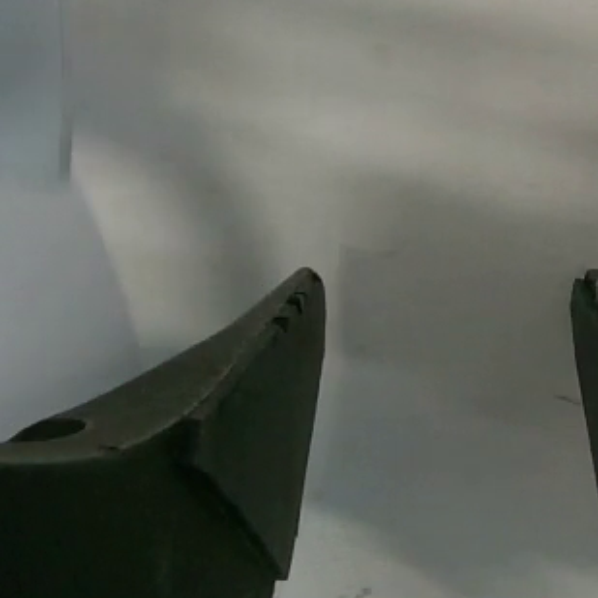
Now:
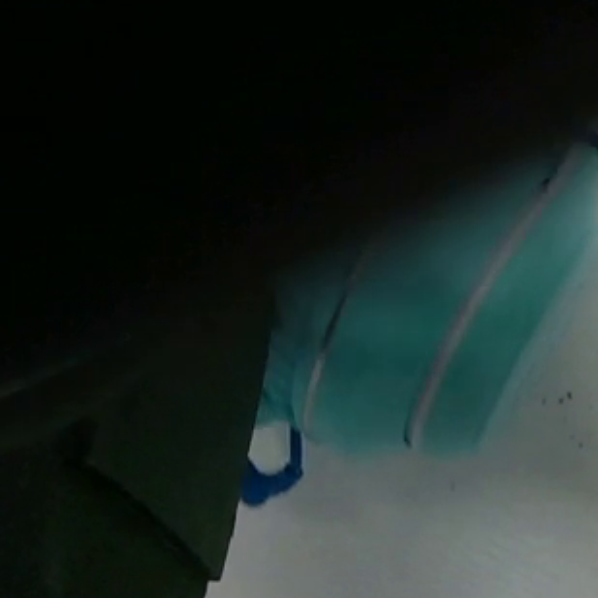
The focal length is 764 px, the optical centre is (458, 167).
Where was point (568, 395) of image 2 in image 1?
[360, 592]
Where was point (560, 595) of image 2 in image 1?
out of view
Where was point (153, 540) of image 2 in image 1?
on the gripper
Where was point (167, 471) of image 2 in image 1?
on the gripper
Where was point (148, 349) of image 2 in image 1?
on the gripper
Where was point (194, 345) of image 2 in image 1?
on the gripper
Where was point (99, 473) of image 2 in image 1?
on the gripper
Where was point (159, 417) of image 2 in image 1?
on the gripper
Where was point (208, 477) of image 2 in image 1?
on the gripper
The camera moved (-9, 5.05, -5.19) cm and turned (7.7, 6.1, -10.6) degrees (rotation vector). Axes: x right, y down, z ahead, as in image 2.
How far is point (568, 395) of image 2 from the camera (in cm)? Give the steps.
Match in image 1: (360, 592)
Lens distortion: small
Corrected for the turn = (360, 592) rotated by (-7.7, -6.1, 10.6) degrees = (167, 714)
Shift in x = 167 - 568 = -401 px
Pixels from centre = 167 - 458 = -291 px
Depth = (focal length × move right - pixels from centre × move ahead) / shift = (764 × (-9) - (-291) × (-5.19)) / (-401) = (-6876 - 1510.29) / (-401) = -8386.29 / (-401) = 20.9 cm
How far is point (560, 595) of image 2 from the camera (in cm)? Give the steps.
Match in image 1: out of view, so can't triangulate
Estimated depth ≈ 20.4 cm
